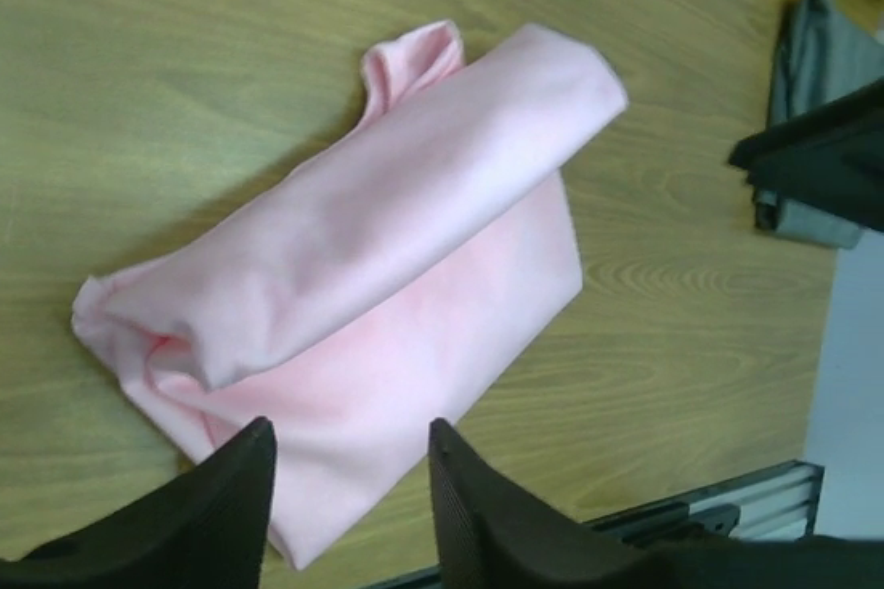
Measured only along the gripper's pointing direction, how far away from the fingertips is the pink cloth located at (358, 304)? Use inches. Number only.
3.1
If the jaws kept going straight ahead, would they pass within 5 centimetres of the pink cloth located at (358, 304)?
yes
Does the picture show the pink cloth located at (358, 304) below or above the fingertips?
above
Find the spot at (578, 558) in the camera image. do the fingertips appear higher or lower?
higher
